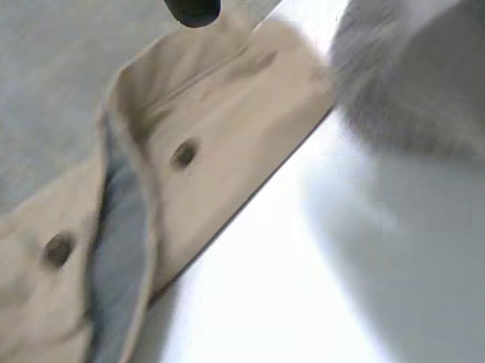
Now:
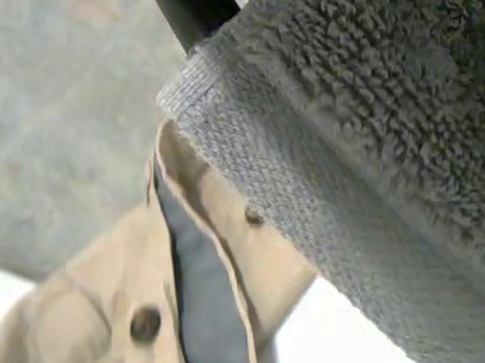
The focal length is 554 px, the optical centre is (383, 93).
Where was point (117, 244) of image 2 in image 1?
[62, 191]
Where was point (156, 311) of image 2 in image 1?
[72, 239]
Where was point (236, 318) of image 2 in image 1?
[142, 251]
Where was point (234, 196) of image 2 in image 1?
[175, 139]
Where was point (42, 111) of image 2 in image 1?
[28, 75]
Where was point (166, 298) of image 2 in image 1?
[84, 227]
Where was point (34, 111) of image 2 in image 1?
[19, 74]
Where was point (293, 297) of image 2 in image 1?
[204, 238]
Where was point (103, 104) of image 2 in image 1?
[87, 76]
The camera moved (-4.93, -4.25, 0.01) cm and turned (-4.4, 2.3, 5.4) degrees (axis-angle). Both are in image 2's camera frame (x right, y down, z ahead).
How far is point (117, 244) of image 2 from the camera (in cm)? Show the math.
Same point in image 1: (62, 191)
Lens distortion: small
Without the rotation = (62, 191) rotated by (4.4, -2.3, -5.4) degrees = (45, 181)
Shift in x = 45 - 117 = -72 px
Pixels from centre = 45 - 383 = -338 px
Depth = (focal length * move right - pixels from centre * move ahead) / shift = (554 * (-4.93) - (-338) * 0.01) / (-72) = (-2731.22 - (-3.38)) / (-72) = -2727.84 / (-72) = 37.9 cm
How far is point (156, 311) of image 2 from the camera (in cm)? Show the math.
Same point in image 1: (72, 239)
Lens distortion: small
Without the rotation = (72, 239) rotated by (4.4, -2.3, -5.4) degrees = (62, 227)
Shift in x = 62 - 156 = -94 px
Pixels from centre = 62 - 383 = -321 px
Depth = (focal length * move right - pixels from centre * move ahead) / shift = (554 * (-4.93) - (-321) * 0.01) / (-94) = (-2731.22 - (-3.21)) / (-94) = -2728.01 / (-94) = 29.0 cm
